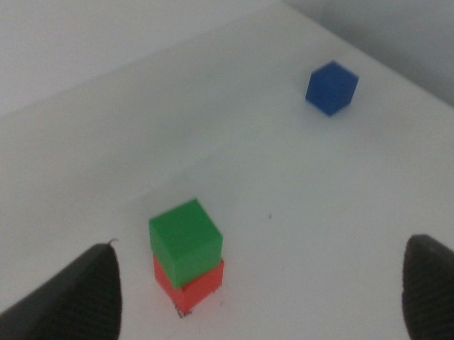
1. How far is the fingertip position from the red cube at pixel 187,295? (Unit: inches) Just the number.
14.2
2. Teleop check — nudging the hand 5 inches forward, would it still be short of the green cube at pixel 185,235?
Yes.
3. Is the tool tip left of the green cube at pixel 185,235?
No.
